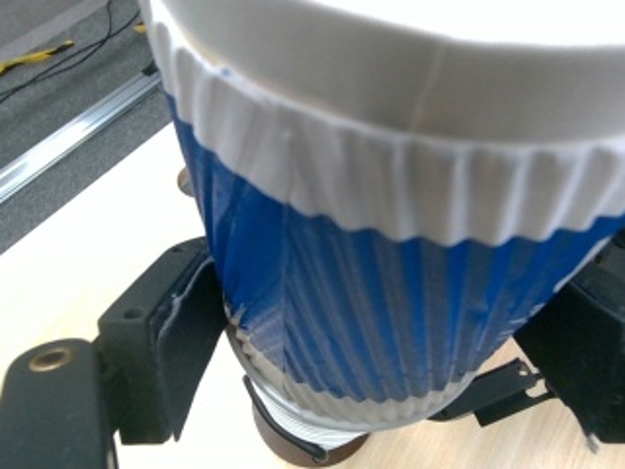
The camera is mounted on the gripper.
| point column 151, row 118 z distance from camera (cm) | 133.5 |
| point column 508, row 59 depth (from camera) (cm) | 3.4 |
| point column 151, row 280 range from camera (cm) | 7.9 |
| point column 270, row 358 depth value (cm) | 8.2 |
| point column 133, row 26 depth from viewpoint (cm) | 154.8 |
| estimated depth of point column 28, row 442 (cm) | 5.1 |
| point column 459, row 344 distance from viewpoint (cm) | 6.6 |
